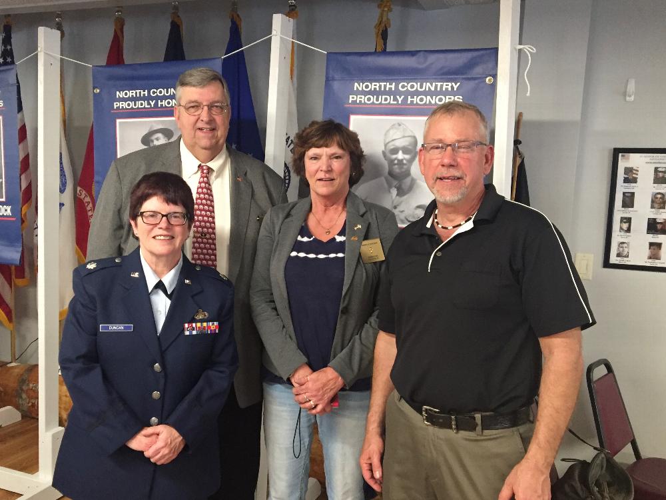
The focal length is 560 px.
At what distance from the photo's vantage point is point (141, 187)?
162 cm

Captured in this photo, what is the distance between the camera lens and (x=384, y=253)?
181cm

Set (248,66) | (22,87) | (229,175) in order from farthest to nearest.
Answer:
1. (22,87)
2. (248,66)
3. (229,175)

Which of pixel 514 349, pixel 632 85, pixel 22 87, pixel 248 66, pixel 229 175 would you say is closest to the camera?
pixel 514 349

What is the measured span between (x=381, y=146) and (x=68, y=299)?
2.19 metres

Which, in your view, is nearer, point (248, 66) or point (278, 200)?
point (278, 200)

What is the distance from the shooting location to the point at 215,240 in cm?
201

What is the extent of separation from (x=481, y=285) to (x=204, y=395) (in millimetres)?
863

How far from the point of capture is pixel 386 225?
6.07 ft

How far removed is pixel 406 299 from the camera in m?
1.50

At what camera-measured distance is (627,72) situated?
2.66m

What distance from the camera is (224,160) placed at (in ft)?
6.72

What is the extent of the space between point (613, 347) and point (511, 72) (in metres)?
1.63

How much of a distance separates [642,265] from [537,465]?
1.81 metres

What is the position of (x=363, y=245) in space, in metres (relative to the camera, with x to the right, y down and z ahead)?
(0.10, -0.02, 1.79)

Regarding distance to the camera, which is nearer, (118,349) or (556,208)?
(118,349)

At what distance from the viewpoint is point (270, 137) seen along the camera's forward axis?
2275mm

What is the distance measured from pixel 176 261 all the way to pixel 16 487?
6.43 ft

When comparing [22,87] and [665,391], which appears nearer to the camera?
[665,391]

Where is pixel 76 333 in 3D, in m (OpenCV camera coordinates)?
(-0.72, 0.23, 1.56)

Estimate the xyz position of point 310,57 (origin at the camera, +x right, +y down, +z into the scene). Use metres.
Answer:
(-0.13, -1.08, 3.14)

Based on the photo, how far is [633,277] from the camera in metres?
2.73

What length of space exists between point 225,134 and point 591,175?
1.83m
